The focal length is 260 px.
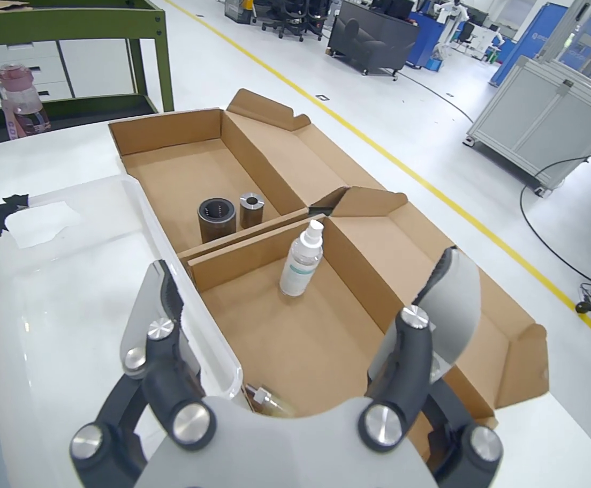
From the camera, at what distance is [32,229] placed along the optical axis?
299 millimetres

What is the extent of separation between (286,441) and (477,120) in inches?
128.47

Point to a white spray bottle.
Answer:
(303, 262)

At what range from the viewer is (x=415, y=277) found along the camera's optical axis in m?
0.396

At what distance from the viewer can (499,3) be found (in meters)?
5.682

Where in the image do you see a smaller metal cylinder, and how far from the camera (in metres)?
[251, 208], 0.400 metres

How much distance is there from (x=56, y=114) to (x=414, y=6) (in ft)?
15.170

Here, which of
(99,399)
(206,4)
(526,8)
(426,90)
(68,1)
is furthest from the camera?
(526,8)

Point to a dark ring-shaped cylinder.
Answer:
(216,219)

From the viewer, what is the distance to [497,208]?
191.0 centimetres

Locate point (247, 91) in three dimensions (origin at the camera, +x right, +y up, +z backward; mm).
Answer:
(-105, 324, -540)

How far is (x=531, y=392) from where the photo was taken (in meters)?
0.256

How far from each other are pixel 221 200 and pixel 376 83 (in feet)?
11.856

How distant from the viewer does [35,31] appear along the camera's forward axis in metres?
0.442

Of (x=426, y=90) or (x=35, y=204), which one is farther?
(x=426, y=90)

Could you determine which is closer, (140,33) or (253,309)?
(253,309)

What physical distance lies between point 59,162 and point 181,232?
286mm

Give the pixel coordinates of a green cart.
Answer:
[72, 7]

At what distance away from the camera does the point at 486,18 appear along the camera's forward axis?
585.8cm

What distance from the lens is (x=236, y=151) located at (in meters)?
0.534

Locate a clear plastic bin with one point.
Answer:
(46, 297)

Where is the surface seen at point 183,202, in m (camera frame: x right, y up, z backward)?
(-0.195, 0.072, -0.446)
